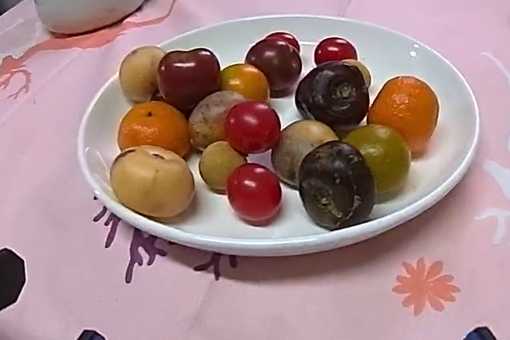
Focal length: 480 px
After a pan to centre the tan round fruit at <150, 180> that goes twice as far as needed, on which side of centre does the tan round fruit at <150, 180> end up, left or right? Right
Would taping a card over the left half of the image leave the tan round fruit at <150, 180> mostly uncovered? No
